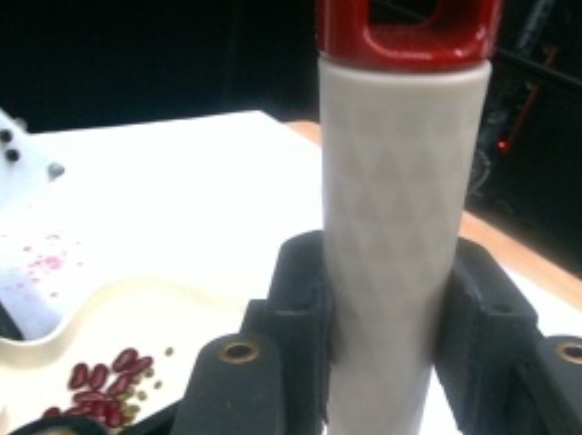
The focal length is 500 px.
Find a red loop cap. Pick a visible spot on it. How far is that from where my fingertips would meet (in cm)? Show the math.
Where the fingertips would meet: pixel (376, 289), depth: about 11.2 cm
Red loop cap: pixel (440, 44), depth: about 6.7 cm
Forward = object depth - fingertip depth = 6.7 - 11.2 = -4.5 cm
Right of the fingertips: about 0.5 cm
Down from the fingertips: about -3.5 cm
Distance = sqrt(forward^2 + right^2 + down^2) = sqrt((-4.5)^2 + 0.5^2 + (-3.5)^2) = 5.7 cm
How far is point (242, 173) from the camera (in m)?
0.485
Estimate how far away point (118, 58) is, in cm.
108.9
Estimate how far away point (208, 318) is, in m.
0.313
